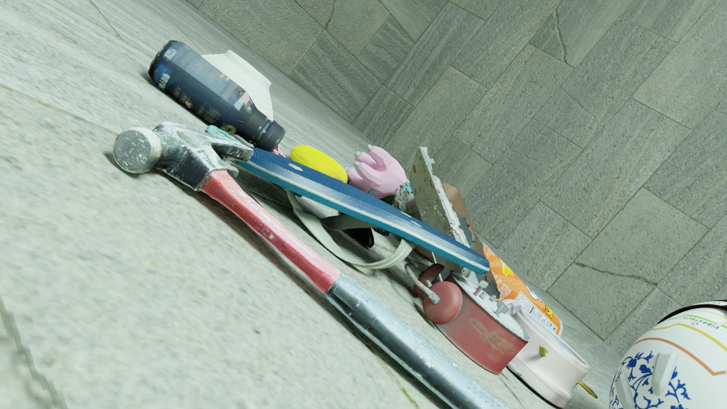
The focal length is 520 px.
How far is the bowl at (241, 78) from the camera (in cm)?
74.4
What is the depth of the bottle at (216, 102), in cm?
59.4
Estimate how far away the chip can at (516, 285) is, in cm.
81.9
